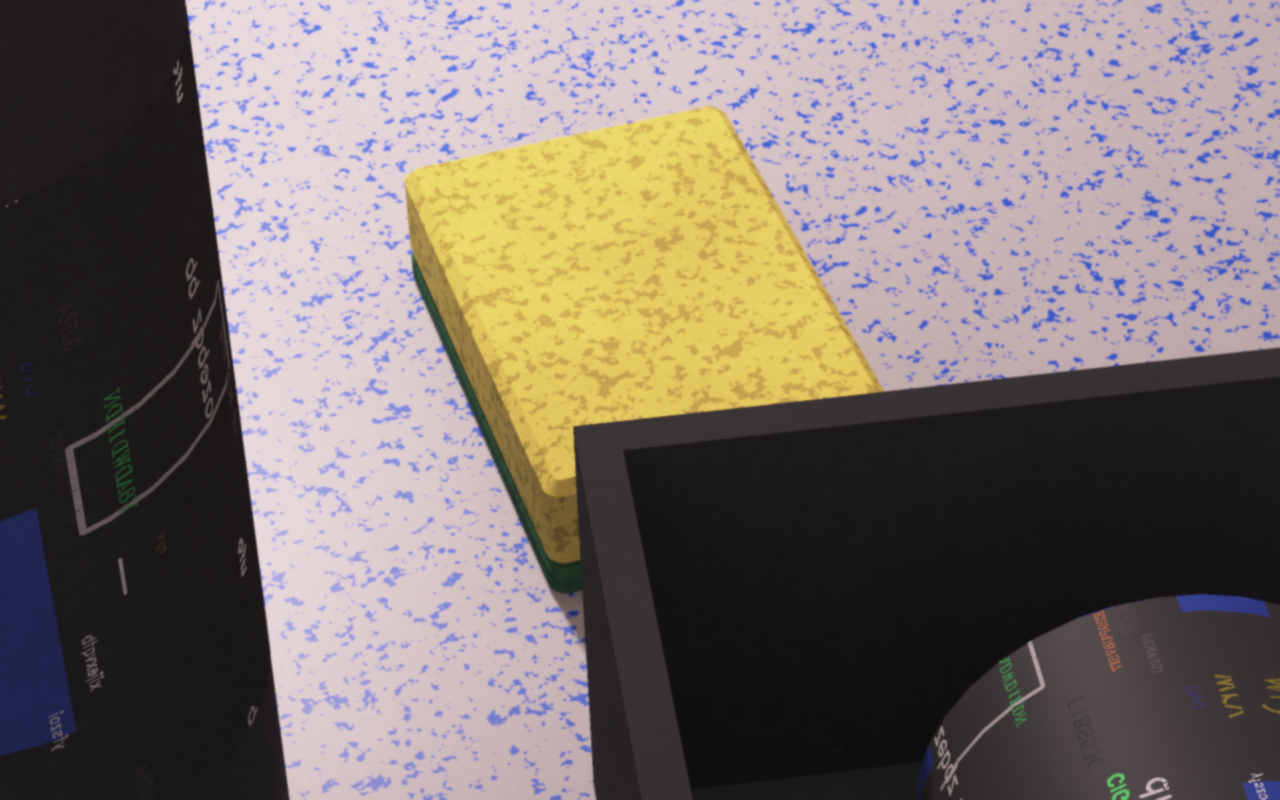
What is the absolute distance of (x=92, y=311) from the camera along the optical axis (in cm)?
49.3

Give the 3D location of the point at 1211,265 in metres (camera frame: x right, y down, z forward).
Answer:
(0.105, -0.025, 0.706)

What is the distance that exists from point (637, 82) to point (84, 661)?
262 millimetres

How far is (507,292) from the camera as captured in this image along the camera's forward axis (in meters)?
0.667

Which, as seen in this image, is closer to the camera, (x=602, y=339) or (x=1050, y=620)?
(x=1050, y=620)

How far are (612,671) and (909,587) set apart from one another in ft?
0.218

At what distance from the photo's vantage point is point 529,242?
0.677 m

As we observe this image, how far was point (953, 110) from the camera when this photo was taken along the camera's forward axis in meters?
0.745

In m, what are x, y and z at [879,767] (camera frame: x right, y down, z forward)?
(0.038, 0.058, 0.607)

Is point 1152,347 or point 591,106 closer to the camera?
point 1152,347

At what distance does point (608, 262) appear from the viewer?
0.672 metres

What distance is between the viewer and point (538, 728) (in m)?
0.620

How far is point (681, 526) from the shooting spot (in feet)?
1.865

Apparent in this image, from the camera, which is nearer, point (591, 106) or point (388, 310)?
point (388, 310)

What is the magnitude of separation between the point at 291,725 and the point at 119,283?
145 mm

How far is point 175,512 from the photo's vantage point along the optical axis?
1.724 ft

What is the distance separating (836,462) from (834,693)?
47mm
